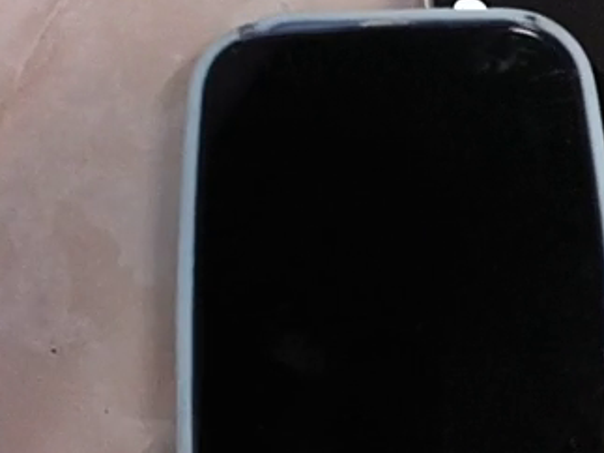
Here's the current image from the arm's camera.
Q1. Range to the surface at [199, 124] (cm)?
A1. That's 12.3 cm.

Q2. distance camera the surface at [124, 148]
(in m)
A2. Looks like 0.140 m.

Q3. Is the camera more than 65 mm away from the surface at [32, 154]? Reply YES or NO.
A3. YES

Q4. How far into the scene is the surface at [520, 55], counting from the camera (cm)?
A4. Its depth is about 12.0 cm.

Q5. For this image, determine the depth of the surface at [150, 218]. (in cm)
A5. Estimated at 13.5 cm.

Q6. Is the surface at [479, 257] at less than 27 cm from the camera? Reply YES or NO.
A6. YES

